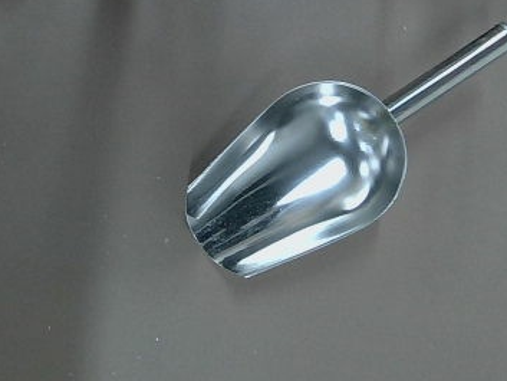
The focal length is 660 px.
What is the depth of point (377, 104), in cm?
41.5
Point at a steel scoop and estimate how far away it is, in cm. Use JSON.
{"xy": [300, 177], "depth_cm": 42.5}
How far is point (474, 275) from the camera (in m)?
0.449
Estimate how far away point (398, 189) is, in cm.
40.9
